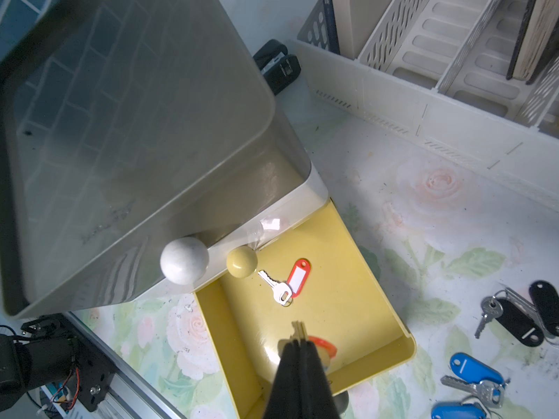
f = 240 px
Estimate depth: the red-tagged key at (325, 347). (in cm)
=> 27.9cm.
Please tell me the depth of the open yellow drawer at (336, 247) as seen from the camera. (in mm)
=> 296mm.
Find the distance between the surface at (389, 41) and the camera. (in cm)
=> 27.6cm.
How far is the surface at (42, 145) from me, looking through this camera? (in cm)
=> 17.6cm.
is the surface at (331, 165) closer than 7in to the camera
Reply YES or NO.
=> NO.
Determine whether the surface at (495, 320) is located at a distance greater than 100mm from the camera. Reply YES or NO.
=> YES.
